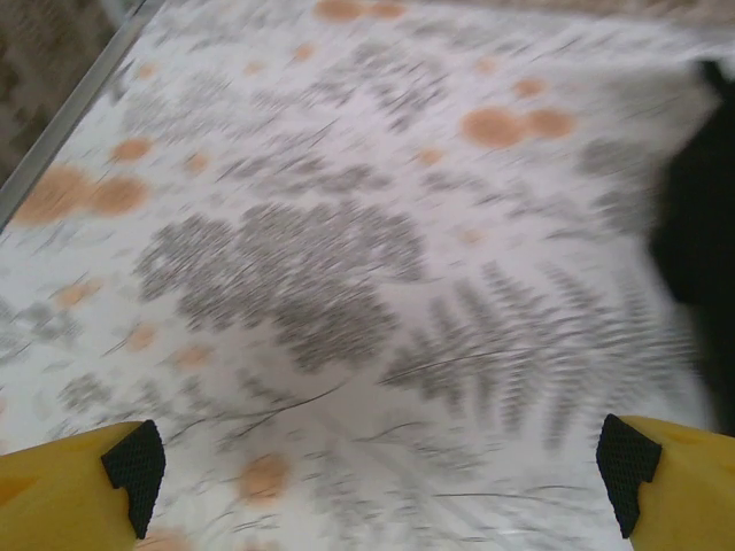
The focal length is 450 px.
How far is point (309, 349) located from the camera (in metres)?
0.218

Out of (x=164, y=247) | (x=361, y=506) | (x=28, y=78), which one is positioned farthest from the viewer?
(x=28, y=78)

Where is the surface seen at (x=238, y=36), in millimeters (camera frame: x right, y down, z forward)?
(-106, -191, 354)

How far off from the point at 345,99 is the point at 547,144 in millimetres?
141

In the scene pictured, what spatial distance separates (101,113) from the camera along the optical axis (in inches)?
12.00

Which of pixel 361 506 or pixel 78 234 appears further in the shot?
pixel 78 234

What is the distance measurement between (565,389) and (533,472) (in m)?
0.042

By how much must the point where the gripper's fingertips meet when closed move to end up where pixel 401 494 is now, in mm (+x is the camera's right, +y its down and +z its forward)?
(11, 56, 91)

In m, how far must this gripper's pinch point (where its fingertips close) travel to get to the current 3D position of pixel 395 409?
0.113

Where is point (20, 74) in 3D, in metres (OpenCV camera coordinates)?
(-0.266, -0.153, 0.336)

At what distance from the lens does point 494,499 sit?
0.604ft

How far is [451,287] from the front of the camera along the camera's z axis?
0.237 meters

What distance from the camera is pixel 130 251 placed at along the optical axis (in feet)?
0.806

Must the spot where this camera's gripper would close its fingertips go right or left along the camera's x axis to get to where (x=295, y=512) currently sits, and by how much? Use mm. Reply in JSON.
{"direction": "left", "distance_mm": 33}

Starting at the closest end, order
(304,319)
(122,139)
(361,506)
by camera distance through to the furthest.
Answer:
(361,506) → (304,319) → (122,139)

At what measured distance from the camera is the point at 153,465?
9.2 cm

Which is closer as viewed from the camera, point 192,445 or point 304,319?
point 192,445

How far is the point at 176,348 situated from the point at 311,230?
3.72 inches

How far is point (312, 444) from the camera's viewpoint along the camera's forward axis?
194mm

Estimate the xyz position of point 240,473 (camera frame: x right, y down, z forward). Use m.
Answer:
(-0.055, 0.083, 0.188)

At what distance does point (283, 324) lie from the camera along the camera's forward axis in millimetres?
224

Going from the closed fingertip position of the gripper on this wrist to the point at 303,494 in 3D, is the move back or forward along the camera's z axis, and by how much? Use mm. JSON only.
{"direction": "forward", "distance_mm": 91}

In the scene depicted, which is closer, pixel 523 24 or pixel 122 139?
pixel 122 139

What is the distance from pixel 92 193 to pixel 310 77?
0.168 meters

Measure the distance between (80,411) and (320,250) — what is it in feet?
0.447

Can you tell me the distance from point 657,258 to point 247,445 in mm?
236

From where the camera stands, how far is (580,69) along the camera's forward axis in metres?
0.337
